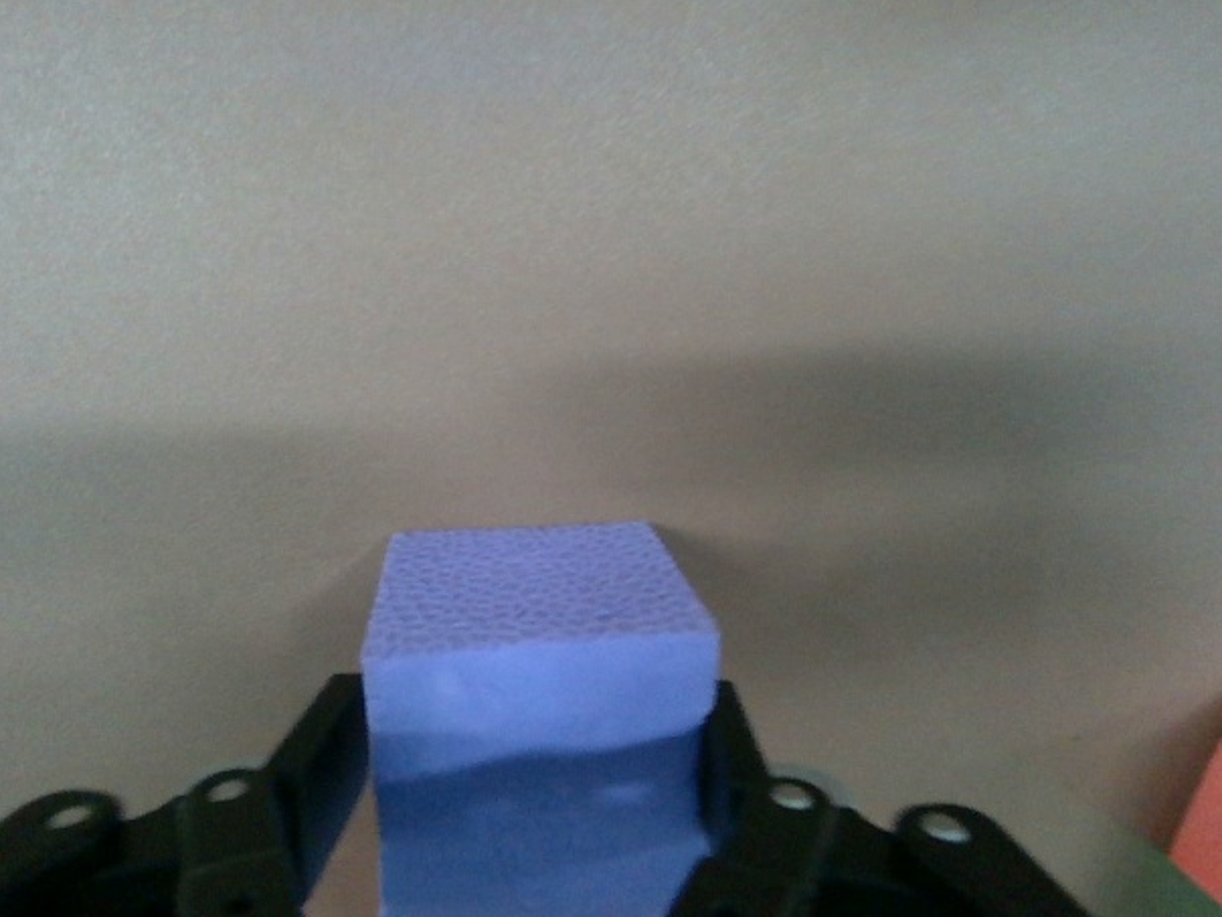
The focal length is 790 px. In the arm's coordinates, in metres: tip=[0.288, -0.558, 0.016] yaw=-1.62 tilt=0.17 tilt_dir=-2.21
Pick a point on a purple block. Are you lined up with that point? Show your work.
Purple block: at (539, 725)
Spot straight below the gripper: (531, 736)
Error right in the image ~ 0.000 m
Error up in the image ~ 0.022 m
Image right, in the arm's axes = (cos(yaw), sin(yaw)) = (cos(-1.62), sin(-1.62)) = (-0.049, -0.999)
Image up, in the arm's axes = (-sin(yaw), cos(yaw)) = (0.999, -0.049)
Move = error right * image right + error up * image up = 0.000 * (-0.049, -0.999) + 0.022 * (0.999, -0.049) = (0.022, -0.001) m
New position = tip + move = (0.288, -0.558) + (0.022, -0.001) = (0.310, -0.559) m
Distance to move = sqrt(0.022**2 + (-0.001)**2) = 0.022 m
Lined up (within 0.02 m)? 0.022 >= 0.02, so no
